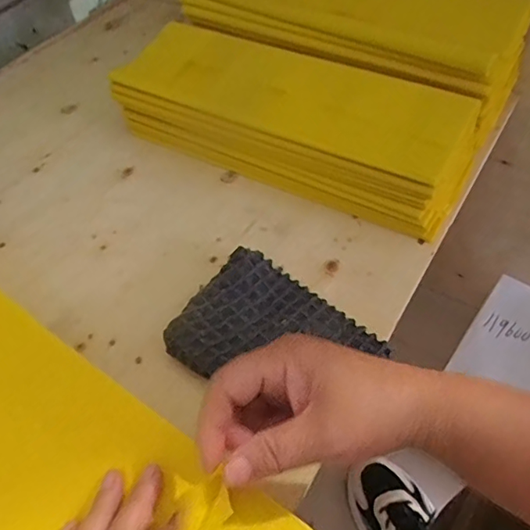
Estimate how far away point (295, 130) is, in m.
0.492
